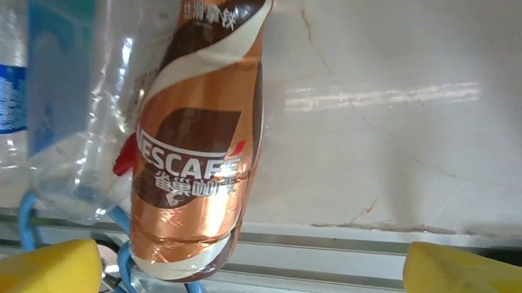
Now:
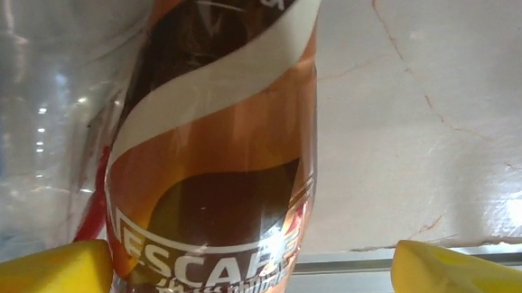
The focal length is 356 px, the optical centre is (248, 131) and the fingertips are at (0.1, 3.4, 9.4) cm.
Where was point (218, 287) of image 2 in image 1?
[188, 179]
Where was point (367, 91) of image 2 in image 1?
[310, 93]
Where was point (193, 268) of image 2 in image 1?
[175, 162]
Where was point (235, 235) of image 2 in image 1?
[199, 145]
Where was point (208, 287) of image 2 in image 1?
[182, 177]
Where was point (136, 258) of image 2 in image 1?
[147, 158]
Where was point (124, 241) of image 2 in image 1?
[142, 148]
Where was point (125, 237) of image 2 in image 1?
[143, 145]
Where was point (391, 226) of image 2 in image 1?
[337, 206]
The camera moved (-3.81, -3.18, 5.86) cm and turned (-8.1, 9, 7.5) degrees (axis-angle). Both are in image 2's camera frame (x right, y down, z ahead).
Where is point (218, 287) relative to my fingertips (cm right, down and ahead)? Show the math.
Same point in image 1: (188, 179)
Lens distortion: small
Without the rotation = (188, 179) rotated by (8.1, -9, -7.5) degrees = (133, 141)
Disparity in y = 141 - 287 = -146 px
Pixels from centre = 141 - 131 = 10 px
Depth = (focal length * move down - pixels from centre * move ahead) / disparity = (356 * (-3.18) - 10 * 5.86) / (-146) = (-1132.08 - 58.6) / (-146) = -1190.68 / (-146) = 8.2 cm
Right of the camera = (x - centre x) * depth / focal length = (218 - 248) * 8.2 / 356 = -0.7 cm
Down from the camera = (y - centre y) * depth / focal length = (287 - 131) * 8.2 / 356 = 3.6 cm
Offset = (right, down, depth) - fingertips = (-0.7, 3.6, 8.2) - (0.1, 3.4, 9.4) = (-0.8, 0.2, -1.2) cm
If I closed now, would that point be between the fingertips? yes
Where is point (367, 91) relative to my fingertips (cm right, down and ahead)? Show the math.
Same point in image 1: (310, 93)
Lens distortion: small
Without the rotation = (310, 93) rotated by (8.1, -9, -7.5) degrees = (246, 38)
Disparity in x = 246 - 367 = -121 px
Pixels from centre = 246 - 248 = -2 px
Depth = (focal length * move right - pixels from centre * move ahead) / disparity = (356 * (-3.81) - (-2) * 5.86) / (-121) = (-1356.36 - (-11.72)) / (-121) = -1344.64 / (-121) = 11.1 cm
Right of the camera = (x - centre x) * depth / focal length = (367 - 248) * 11.1 / 356 = 3.7 cm
Down from the camera = (y - centre y) * depth / focal length = (91 - 131) * 11.1 / 356 = -1.2 cm
Offset = (right, down, depth) - fingertips = (3.7, -1.2, 11.1) - (0.1, 3.4, 9.4) = (3.6, -4.6, 1.7) cm
If I closed now, would that point be between the fingertips? no
